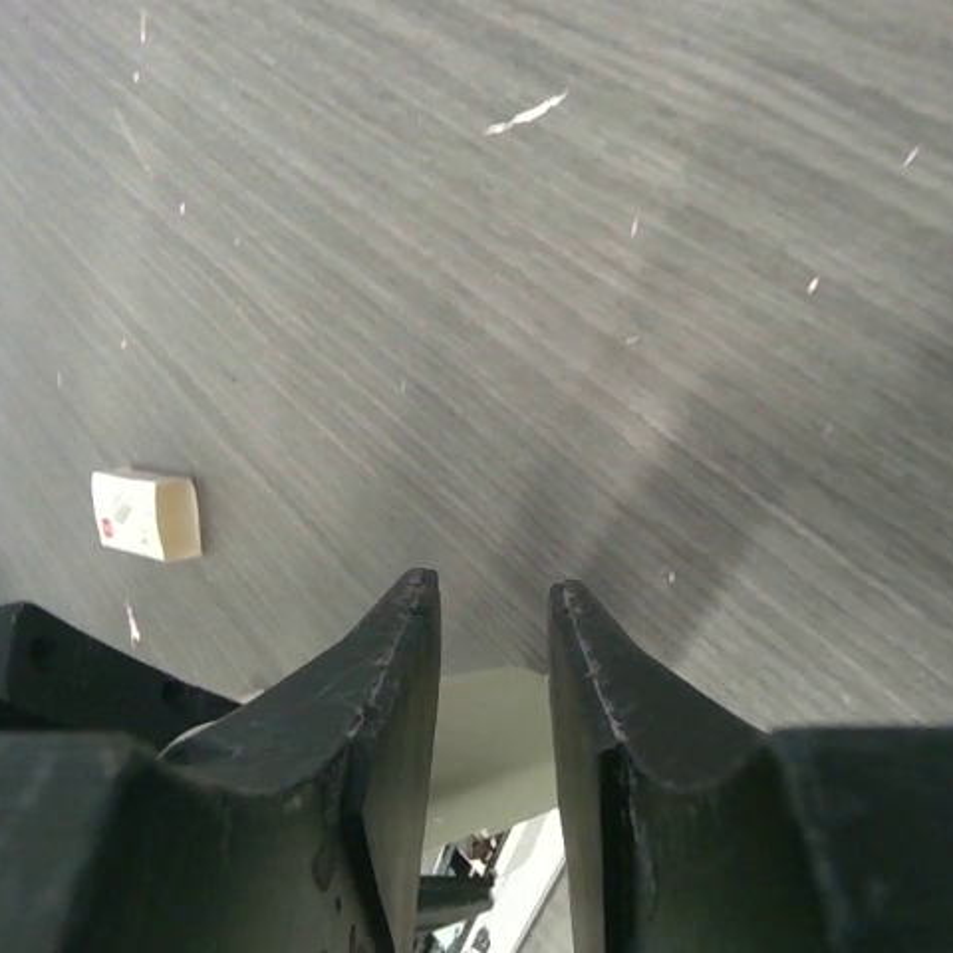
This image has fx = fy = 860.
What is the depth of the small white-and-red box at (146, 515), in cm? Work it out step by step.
Physical size ≈ 3.3 cm
Edge pixels: (146, 473), (146, 556)
Apparent size = 556 - 473 = 83 px
Depth = focal length * physical size / apparent size = 860 * 3.3 / 83 = 34.2 cm
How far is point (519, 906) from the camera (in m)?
0.235
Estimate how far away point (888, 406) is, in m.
0.159
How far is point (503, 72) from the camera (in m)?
0.205
